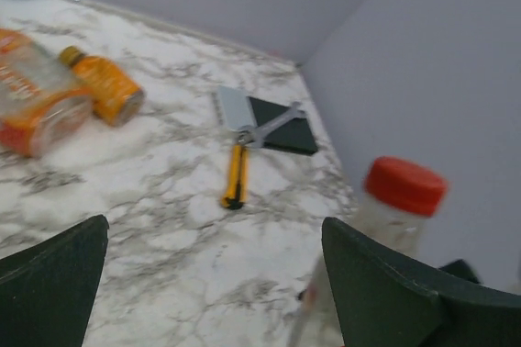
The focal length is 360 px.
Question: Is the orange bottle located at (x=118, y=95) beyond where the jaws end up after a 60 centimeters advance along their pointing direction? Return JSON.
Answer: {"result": false}

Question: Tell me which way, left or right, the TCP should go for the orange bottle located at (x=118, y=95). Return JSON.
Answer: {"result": "left"}

